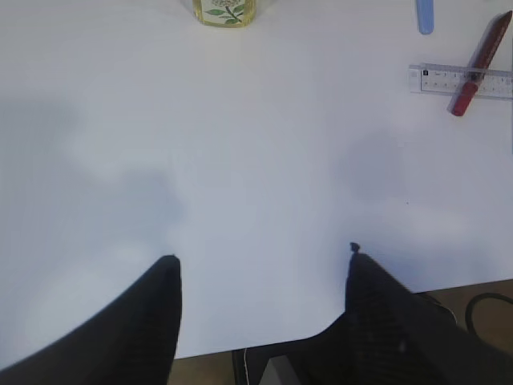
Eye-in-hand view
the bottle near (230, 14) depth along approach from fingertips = 299 mm.
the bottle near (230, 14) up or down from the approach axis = Up.
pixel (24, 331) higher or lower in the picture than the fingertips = Lower.
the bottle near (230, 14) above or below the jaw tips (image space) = Above.
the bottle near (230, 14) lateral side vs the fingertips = Left.
